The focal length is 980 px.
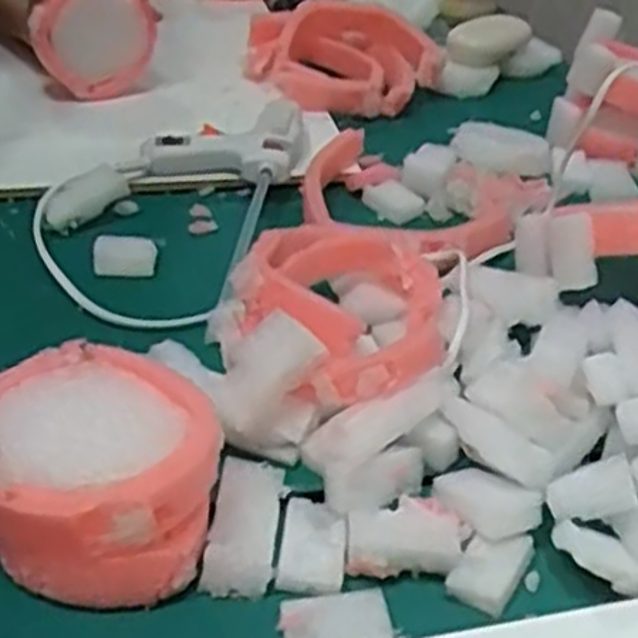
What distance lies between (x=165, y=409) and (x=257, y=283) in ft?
0.337

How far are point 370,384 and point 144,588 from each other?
14.6cm

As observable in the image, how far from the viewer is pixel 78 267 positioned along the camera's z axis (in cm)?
62.3

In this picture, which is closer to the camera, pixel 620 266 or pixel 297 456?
pixel 297 456

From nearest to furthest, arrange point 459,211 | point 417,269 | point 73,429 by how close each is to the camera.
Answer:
point 73,429 → point 417,269 → point 459,211

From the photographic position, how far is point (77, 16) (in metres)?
0.787

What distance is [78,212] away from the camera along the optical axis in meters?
0.669

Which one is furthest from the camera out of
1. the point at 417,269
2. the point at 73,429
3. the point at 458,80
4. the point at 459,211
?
the point at 458,80

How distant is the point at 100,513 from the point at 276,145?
0.394 metres

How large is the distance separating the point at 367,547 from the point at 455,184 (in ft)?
1.139

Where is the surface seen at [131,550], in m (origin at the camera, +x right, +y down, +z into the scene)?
(-0.078, 0.096, 0.412)

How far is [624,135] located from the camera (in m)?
0.772

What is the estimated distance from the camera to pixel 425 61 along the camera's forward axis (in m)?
0.864

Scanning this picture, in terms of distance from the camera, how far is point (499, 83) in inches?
36.63

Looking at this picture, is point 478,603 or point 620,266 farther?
point 620,266

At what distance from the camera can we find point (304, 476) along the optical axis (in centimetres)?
49.6

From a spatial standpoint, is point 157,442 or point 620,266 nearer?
point 157,442

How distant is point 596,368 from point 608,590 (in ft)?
0.383

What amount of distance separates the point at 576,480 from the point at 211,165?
376 mm

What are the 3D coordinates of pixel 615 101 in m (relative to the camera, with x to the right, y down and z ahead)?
(0.230, -0.169, 0.755)

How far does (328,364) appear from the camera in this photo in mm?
487

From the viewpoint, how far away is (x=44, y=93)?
0.833m

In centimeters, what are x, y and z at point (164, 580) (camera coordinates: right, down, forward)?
(-6.6, 11.1, 42.5)
